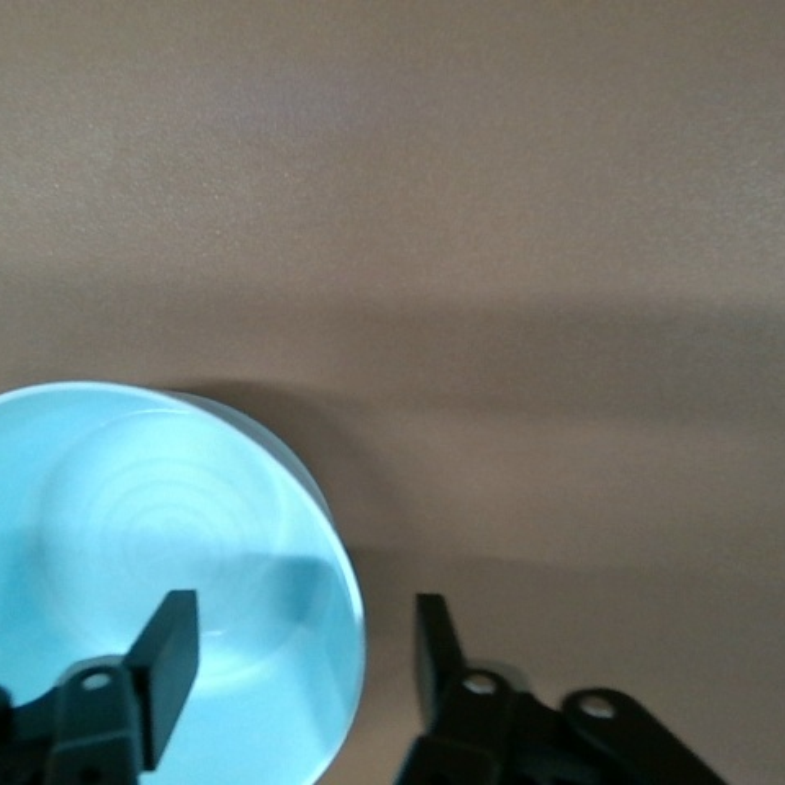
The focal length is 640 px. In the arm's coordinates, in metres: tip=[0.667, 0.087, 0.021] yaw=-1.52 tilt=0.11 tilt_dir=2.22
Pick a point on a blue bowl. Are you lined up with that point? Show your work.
Blue bowl: pixel (36, 527)
Going straight down, the gripper lands at: (316, 598)
Error right in the image ≈ -0.080 m
Error up in the image ≈ 0.019 m
Image right, in the arm's axes = (cos(yaw), sin(yaw)) = (cos(-1.52), sin(-1.52)) = (0.051, -0.999)
Image up, in the arm's axes = (-sin(yaw), cos(yaw)) = (0.999, 0.051)
Move = error right · image right + error up · image up = -0.080 · (0.051, -0.999) + 0.019 · (0.999, 0.051) = (0.015, 0.081) m
Target = tip + move = (0.667, 0.087) + (0.015, 0.081) = (0.682, 0.168) m
Distance to move = √(0.015² + 0.081²) = 0.082 m
Lined up (within 0.02 m)? 0.082 ≥ 0.02, so no
